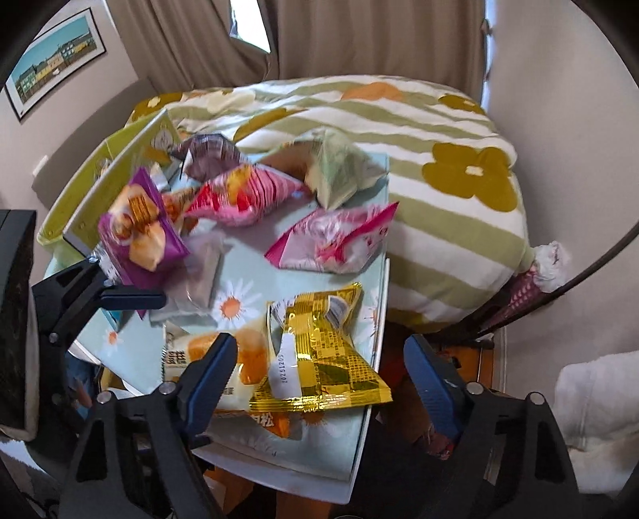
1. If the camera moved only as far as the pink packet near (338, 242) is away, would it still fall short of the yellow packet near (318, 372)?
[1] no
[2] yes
1
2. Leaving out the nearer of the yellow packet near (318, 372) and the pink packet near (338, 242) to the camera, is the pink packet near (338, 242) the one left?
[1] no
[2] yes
2
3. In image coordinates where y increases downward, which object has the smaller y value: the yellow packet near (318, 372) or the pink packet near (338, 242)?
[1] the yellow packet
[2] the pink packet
2
